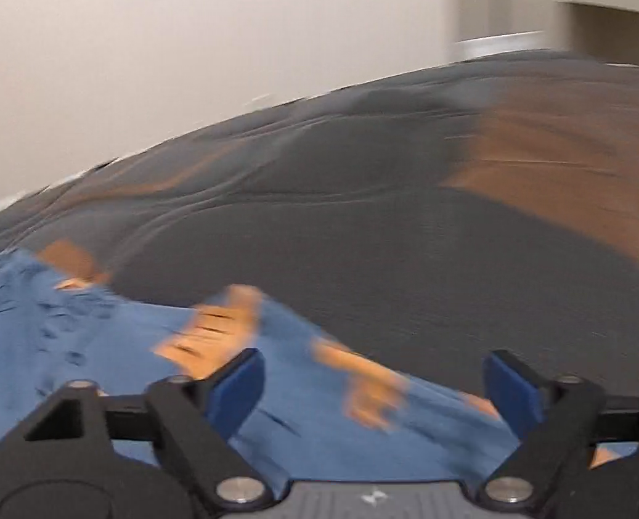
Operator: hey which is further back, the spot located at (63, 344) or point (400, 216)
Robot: point (400, 216)
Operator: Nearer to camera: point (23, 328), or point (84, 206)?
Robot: point (23, 328)
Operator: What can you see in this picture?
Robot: My black gripper with blue pads is in front of a blue cloth with orange patches, which lies on a dark grey and brown cover, with a pale wall behind.
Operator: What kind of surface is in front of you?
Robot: A dark grey and brown fabric cover
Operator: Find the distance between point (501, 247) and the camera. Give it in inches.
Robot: 12.8 inches
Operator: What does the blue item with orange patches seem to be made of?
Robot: Fabric
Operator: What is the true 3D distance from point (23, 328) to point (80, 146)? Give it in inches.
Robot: 52.9 inches
